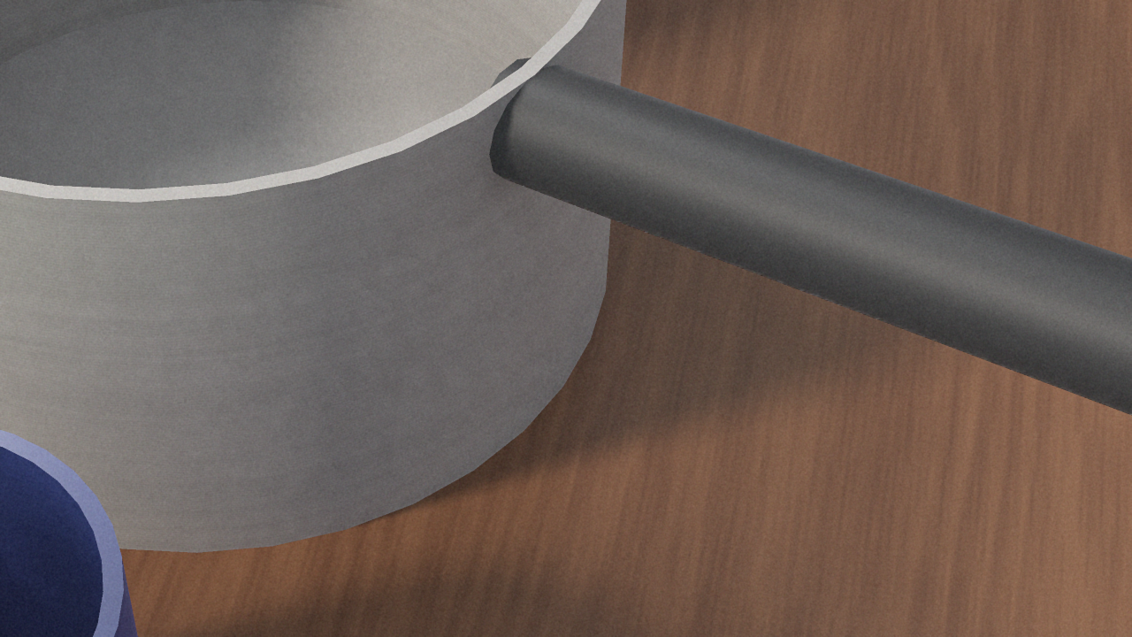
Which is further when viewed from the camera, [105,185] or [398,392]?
[105,185]

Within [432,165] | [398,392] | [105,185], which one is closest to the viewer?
[432,165]

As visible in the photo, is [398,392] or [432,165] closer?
[432,165]

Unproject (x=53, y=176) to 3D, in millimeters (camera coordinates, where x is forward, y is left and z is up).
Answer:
(524, 112, 31)

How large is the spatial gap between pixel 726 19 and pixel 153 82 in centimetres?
13.6

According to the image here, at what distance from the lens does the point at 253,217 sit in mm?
394

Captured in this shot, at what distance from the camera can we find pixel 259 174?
525 mm

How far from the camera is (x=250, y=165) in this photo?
1.729ft

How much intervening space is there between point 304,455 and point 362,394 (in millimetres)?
17

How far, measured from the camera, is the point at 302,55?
553mm

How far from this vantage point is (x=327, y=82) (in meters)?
0.546

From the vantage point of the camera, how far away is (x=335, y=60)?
552mm

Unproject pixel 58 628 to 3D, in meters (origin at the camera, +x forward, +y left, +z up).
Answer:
(0.405, 0.086, -0.052)

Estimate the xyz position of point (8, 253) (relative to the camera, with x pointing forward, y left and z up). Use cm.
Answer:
(40.0, 9.3, 1.1)

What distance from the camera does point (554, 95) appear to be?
0.405 metres

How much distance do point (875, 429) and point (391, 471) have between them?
9.9 centimetres

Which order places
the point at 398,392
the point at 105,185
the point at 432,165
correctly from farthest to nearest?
the point at 105,185 > the point at 398,392 > the point at 432,165

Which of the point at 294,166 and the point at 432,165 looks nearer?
the point at 432,165

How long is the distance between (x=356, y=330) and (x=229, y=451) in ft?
0.118

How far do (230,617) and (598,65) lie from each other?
4.86 inches

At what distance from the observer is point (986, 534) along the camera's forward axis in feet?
1.519

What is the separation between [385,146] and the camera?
0.397 meters

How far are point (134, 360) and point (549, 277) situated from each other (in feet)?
0.274
